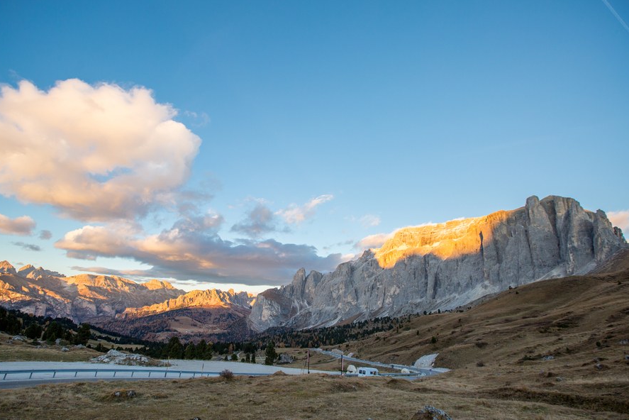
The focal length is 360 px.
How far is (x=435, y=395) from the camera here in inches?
1502

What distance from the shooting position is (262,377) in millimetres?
53753

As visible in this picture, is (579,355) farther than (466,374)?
No

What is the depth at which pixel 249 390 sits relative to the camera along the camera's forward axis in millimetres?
40046

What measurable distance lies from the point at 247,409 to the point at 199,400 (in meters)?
6.14

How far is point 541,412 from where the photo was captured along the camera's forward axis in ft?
87.3

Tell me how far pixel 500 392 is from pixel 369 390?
13.7 metres

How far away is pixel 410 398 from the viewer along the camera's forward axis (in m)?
35.7

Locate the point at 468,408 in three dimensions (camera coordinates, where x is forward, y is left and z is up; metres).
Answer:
(29.69, -12.69, -16.39)

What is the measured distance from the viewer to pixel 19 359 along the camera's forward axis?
5647 centimetres

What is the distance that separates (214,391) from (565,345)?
58677mm

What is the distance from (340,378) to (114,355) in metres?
51.5

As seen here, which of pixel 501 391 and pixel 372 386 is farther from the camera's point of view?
pixel 372 386

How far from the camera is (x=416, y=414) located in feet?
80.7

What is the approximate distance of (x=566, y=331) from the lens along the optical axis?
76.7 meters

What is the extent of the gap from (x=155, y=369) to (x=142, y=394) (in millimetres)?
29059

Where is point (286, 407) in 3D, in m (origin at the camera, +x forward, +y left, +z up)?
(31.34, 2.51, -17.34)

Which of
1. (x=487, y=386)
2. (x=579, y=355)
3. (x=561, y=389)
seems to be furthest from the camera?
(x=579, y=355)

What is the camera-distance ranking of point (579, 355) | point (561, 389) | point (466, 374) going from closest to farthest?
point (561, 389) → point (579, 355) → point (466, 374)

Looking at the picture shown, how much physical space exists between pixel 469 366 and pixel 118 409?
70.7m

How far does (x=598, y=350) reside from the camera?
52667mm

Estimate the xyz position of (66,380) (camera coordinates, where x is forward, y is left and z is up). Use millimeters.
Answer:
(41858, 29273, -20128)

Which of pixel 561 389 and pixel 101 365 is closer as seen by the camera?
pixel 561 389
